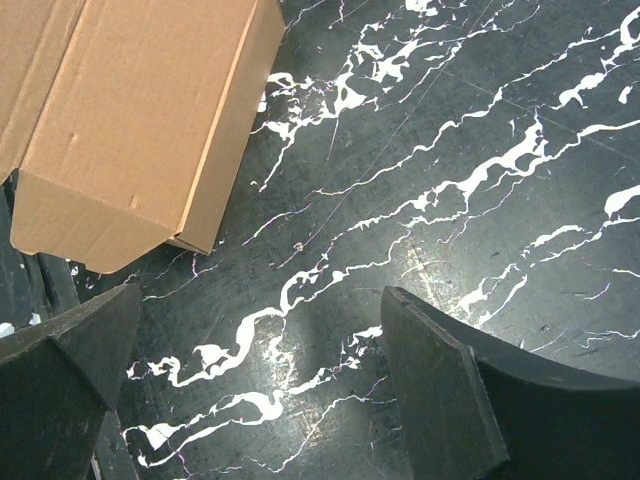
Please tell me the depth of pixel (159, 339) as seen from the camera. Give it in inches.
approximately 11.3 in
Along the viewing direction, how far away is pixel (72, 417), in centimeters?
approximately 9.5 cm
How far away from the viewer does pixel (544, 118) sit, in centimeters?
approximately 27.8 cm
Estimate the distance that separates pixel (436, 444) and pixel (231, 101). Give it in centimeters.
approximately 23.6 cm
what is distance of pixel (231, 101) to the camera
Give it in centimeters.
approximately 27.5 cm
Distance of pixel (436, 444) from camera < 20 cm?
yes
